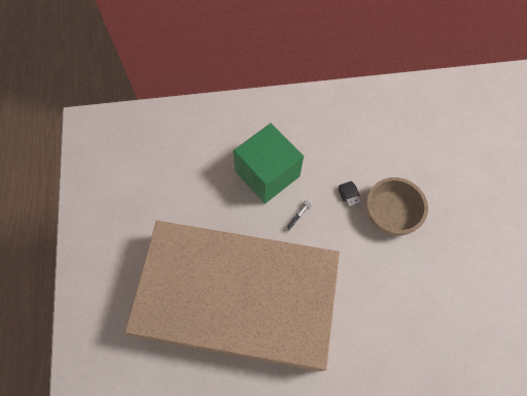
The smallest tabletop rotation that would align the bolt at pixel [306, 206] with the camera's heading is 37°.
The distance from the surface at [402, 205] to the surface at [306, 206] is 0.11 metres.
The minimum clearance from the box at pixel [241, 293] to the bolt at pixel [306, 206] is 0.03 metres.
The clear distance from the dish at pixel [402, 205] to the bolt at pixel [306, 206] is 0.06 metres.
